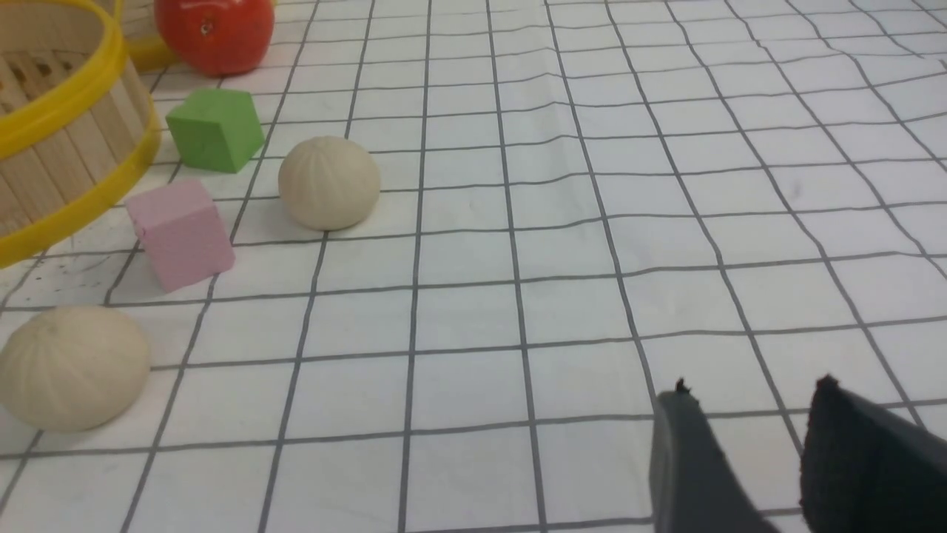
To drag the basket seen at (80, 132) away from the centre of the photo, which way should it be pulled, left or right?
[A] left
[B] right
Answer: A
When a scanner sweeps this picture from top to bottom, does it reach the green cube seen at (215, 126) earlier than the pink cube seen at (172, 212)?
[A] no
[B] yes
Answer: B
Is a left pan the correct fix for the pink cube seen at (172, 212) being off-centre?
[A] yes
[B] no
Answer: A
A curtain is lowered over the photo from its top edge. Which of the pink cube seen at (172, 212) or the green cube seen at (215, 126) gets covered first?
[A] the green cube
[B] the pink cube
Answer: A
